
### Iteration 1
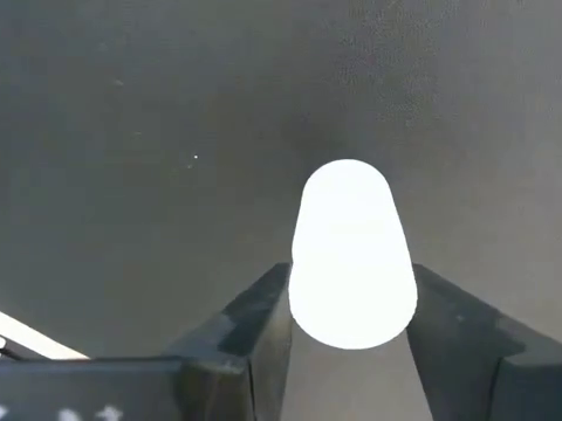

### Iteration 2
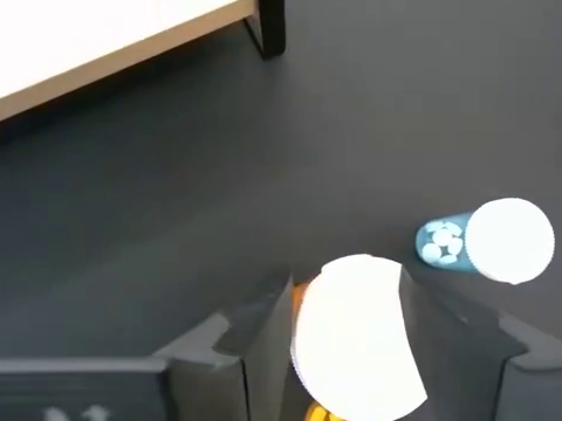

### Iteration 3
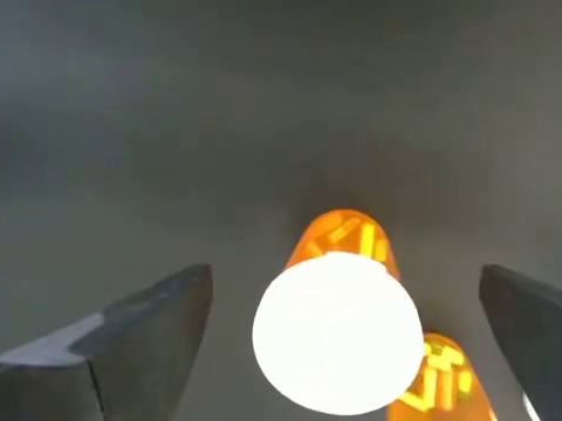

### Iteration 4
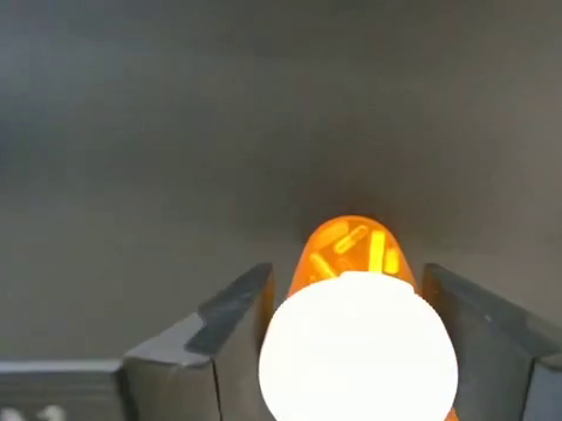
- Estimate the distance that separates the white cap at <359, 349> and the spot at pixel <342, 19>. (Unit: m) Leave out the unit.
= 0.103
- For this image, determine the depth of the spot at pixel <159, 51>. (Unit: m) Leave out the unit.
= 0.139
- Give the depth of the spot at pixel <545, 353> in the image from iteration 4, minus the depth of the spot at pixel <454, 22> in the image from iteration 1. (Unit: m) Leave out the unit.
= -0.071
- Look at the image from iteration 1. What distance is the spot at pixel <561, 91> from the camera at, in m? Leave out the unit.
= 0.131
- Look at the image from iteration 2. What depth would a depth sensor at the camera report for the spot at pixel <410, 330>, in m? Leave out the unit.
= 0.092
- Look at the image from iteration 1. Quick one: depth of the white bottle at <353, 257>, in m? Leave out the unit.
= 0.081
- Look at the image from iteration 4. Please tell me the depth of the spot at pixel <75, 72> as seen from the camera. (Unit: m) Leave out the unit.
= 0.147
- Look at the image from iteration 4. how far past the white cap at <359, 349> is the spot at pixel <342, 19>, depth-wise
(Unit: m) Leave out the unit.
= 0.038
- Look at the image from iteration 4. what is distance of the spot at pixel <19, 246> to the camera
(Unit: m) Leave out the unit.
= 0.174
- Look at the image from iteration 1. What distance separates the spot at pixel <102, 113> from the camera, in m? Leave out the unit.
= 0.169
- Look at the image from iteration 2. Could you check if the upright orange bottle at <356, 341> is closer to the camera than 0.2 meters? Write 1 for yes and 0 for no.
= 1
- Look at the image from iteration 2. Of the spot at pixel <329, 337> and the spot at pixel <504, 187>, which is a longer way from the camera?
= spot at pixel <504, 187>
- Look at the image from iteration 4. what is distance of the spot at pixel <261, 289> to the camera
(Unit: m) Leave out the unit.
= 0.089
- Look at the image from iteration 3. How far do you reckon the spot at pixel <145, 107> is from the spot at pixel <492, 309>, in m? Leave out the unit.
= 0.161
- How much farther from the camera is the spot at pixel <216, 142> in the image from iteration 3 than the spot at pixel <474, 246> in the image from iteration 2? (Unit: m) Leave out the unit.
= 0.067
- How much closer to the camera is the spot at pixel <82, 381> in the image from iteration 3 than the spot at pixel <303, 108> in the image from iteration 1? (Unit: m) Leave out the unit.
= 0.094
